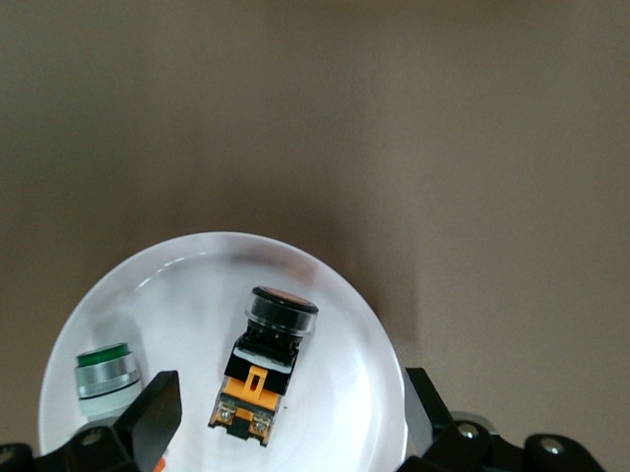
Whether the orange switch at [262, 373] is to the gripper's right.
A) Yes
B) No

B

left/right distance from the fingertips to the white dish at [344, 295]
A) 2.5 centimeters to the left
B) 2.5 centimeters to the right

B

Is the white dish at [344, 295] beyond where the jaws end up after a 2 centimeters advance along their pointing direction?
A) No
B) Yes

B

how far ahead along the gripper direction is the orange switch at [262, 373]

0.7 centimeters

